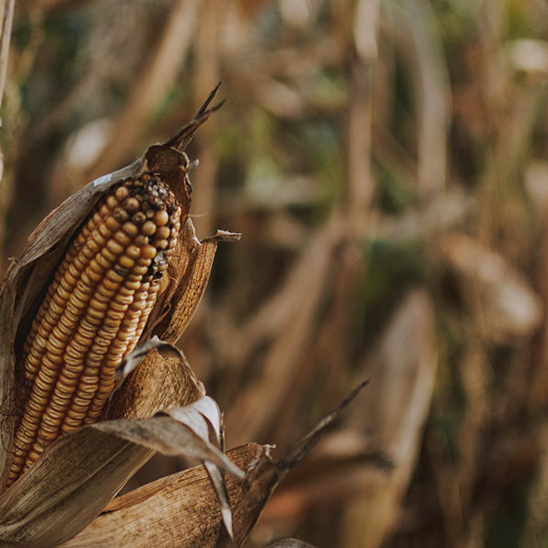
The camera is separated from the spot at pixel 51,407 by 38 cm.
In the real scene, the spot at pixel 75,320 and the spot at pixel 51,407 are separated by 5 cm, point to point.
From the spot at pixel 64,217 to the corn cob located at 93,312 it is 5 cm.
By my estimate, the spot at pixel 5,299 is 37 cm from the camera.
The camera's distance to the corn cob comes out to 36 cm.
